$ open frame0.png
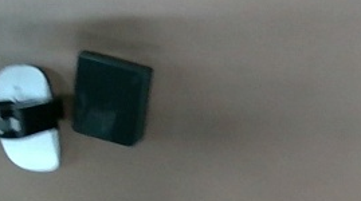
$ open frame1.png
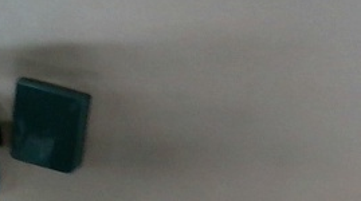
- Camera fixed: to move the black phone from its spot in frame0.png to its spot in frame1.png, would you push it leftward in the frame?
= yes
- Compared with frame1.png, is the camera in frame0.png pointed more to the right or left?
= left
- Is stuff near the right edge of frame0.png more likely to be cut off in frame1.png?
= no
